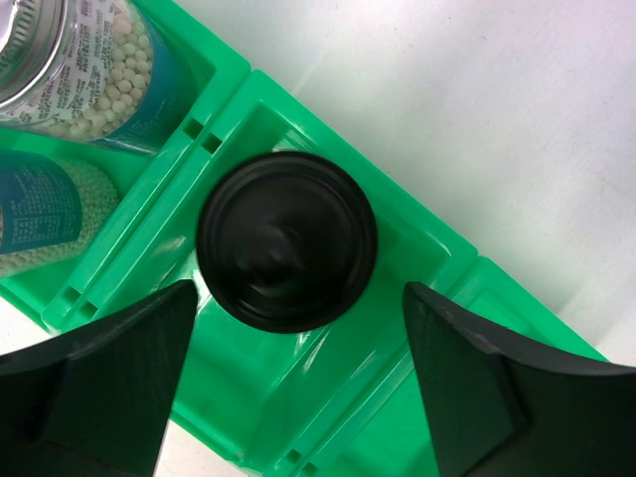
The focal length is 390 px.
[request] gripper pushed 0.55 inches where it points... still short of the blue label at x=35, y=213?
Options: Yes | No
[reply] Yes
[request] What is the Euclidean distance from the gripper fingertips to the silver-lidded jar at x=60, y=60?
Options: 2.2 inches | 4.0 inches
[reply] 4.0 inches
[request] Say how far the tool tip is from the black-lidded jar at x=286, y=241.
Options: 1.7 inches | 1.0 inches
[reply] 1.0 inches
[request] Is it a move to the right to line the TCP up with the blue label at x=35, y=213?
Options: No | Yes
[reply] No
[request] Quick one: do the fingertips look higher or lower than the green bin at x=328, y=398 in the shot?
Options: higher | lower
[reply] higher
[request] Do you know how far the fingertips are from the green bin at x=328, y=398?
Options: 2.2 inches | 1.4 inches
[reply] 2.2 inches
